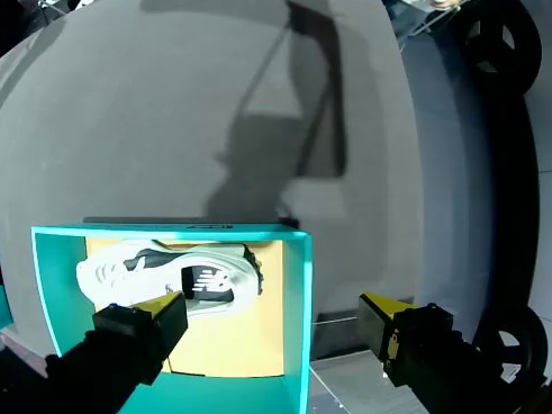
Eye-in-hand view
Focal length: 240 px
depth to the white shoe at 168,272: 0.253 m
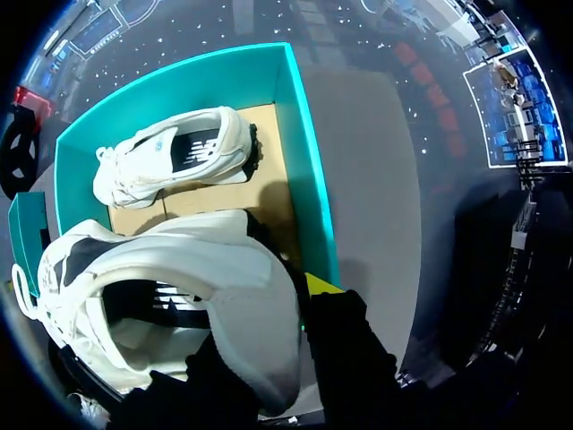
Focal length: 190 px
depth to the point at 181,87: 0.166 m
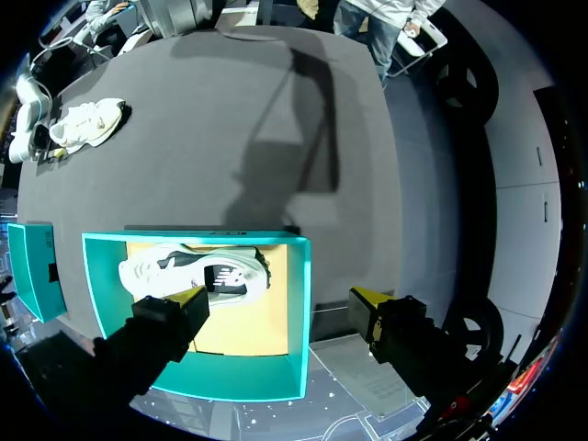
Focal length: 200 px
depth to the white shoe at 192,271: 0.251 m
